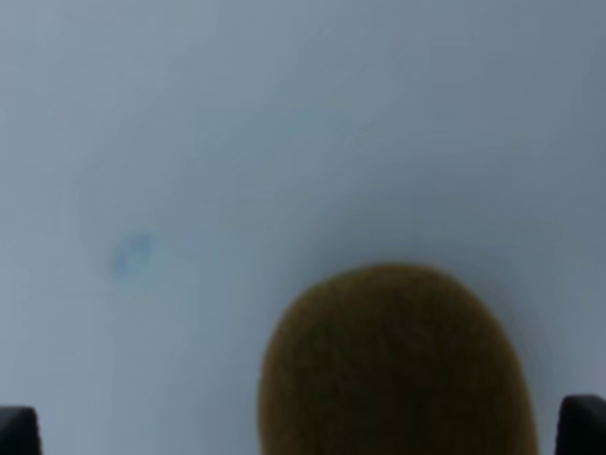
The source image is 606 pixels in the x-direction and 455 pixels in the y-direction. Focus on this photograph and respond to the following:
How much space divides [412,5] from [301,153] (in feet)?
0.119

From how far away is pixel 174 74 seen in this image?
152mm

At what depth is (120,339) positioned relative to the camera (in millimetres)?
173

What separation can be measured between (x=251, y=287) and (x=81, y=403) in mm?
52

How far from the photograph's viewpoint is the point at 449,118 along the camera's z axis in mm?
157

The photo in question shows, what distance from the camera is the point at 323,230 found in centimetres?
16.5

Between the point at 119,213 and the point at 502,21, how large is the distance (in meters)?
0.088

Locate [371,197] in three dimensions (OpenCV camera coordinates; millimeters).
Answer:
(15, -7, 162)

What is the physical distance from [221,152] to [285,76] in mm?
21

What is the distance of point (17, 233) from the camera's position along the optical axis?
0.163m

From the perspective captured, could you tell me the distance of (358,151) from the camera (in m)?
0.158

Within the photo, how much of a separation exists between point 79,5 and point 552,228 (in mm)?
109

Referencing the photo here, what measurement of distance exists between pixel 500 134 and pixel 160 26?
7.3 centimetres

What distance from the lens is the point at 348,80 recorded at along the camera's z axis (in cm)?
15.3

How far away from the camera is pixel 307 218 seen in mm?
164

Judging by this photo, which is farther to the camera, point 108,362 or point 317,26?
point 108,362

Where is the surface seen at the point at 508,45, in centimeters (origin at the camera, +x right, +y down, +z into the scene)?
(4.1, -3.6, 15.2)

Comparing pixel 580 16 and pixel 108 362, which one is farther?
pixel 108 362

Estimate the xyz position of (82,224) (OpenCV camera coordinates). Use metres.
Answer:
(-0.049, -0.001, 0.163)

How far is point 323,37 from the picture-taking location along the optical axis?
150 millimetres
